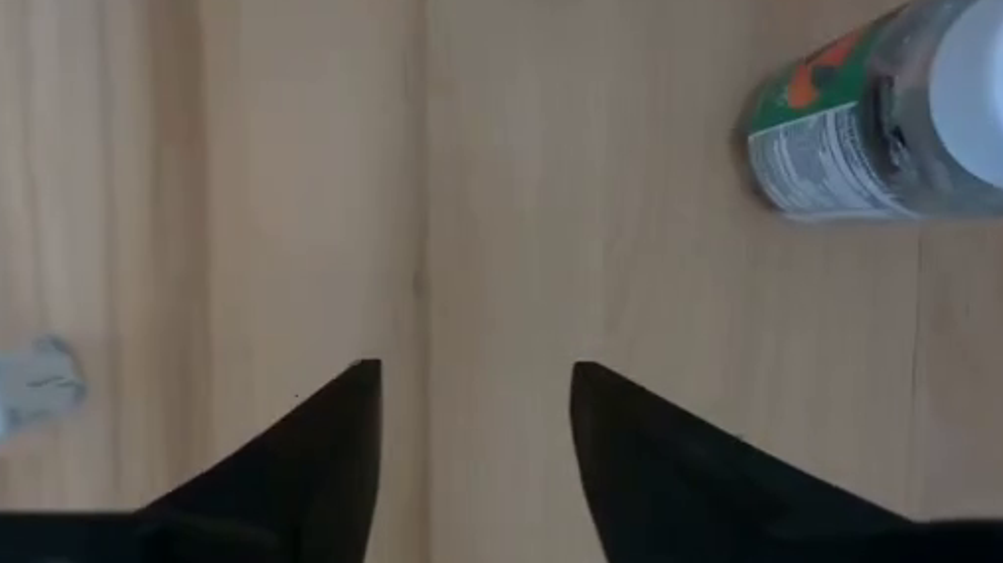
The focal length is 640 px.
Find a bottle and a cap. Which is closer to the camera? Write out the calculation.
Bottle: pixel (901, 129), depth ≈ 16.3 cm
Cap: pixel (992, 80), depth ≈ 14.0 cm
Compare the depths: 14.0 < 16.3
Answer: cap
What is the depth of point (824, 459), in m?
0.264
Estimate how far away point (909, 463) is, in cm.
26.2
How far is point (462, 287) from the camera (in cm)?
26.8
